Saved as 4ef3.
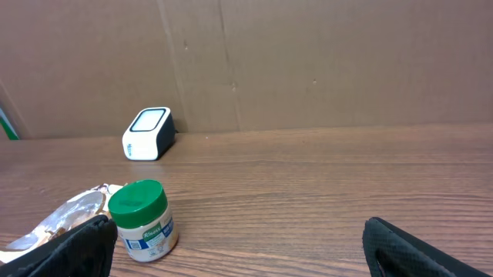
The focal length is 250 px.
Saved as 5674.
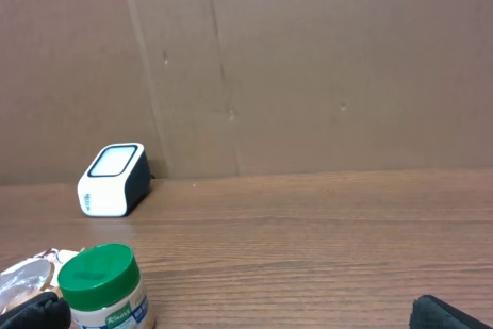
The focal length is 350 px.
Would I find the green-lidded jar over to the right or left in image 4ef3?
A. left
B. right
A

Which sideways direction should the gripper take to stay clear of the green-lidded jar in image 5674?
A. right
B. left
A

